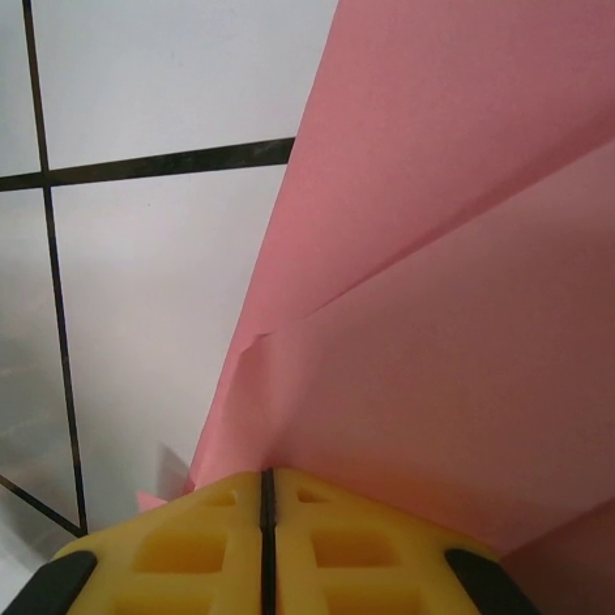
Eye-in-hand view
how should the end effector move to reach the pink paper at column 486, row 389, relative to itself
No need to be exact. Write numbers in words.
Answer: Right three centimetres, then up three centimetres, then back one centimetre
